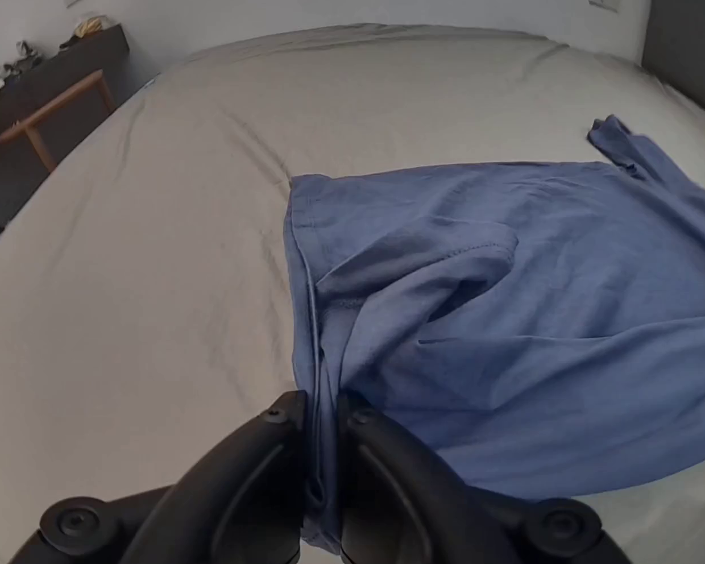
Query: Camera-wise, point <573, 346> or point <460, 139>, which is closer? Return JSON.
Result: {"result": "point <573, 346>"}
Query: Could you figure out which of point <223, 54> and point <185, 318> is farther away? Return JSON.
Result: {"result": "point <223, 54>"}
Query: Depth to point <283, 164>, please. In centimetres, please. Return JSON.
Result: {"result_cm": 39}
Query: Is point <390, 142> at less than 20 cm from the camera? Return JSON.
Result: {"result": false}
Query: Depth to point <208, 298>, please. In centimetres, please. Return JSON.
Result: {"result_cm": 27}
